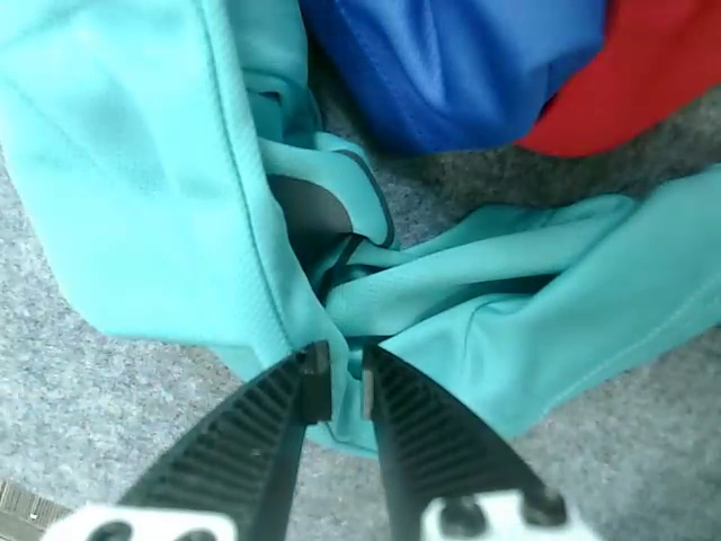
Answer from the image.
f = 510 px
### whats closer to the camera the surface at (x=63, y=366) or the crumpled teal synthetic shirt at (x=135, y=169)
The crumpled teal synthetic shirt at (x=135, y=169).

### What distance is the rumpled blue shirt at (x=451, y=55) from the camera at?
0.113 m.

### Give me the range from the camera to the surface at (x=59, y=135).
0.121 m.

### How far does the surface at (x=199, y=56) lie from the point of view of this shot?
0.093 m.

